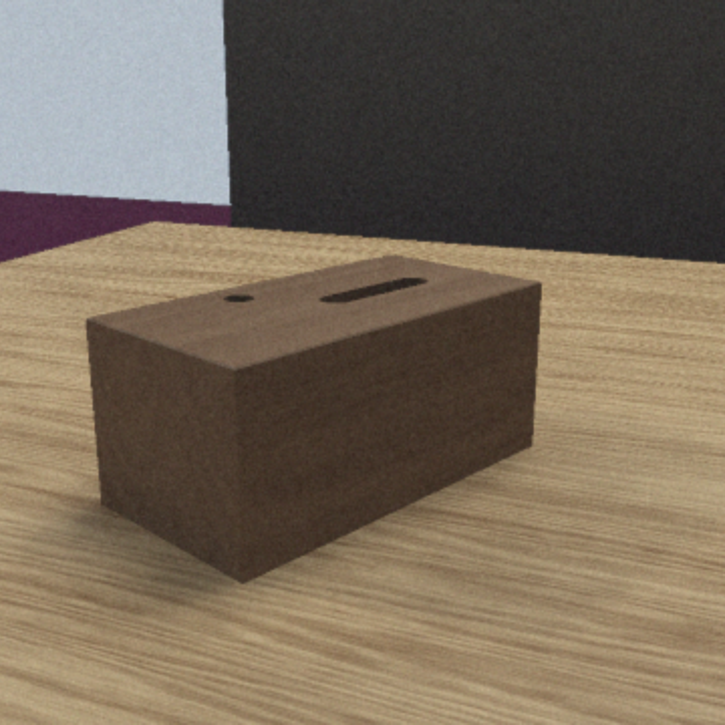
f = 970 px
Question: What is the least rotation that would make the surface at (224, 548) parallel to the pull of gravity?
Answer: about 0 degrees

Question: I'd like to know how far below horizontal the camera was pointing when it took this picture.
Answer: about 18 degrees

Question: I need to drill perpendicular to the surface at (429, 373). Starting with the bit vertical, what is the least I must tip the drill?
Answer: about 90 degrees

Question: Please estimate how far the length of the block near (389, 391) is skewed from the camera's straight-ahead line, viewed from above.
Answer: about 44 degrees

